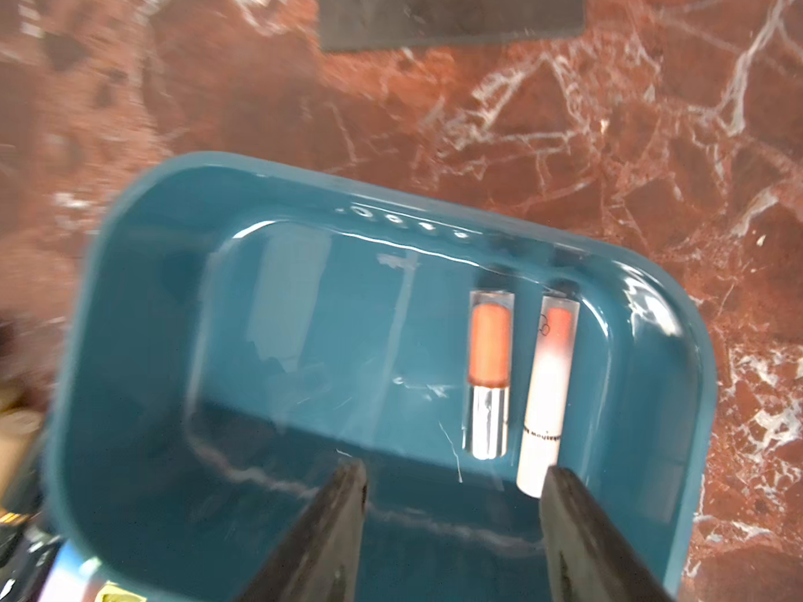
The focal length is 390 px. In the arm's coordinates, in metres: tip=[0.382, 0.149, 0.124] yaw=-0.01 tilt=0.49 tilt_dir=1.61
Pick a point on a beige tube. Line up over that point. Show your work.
Beige tube: at (20, 430)
Where the gripper would land: (457, 367)
Gap right in the picture ≈ -0.228 m
Gap up in the picture ≈ -0.032 m
Picture right, in the arm's axes = (cos(yaw), sin(yaw)) = (cos(-0.01), sin(-0.01)) = (1.000, -0.010)
Picture up, in the arm's axes = (-sin(yaw), cos(yaw)) = (0.010, 1.000)
Move = gap right · picture right + gap up · picture up = -0.228 · (1.000, -0.010) + (-0.032) · (0.010, 1.000) = (-0.228, -0.030) m
Target = tip + move = (0.382, 0.149) + (-0.228, -0.030) = (0.154, 0.119) m
Distance to move = √((-0.228)² + (-0.030)²) = 0.230 m
Lined up already (within 0.02 m)? 0.230 ≥ 0.02, so no
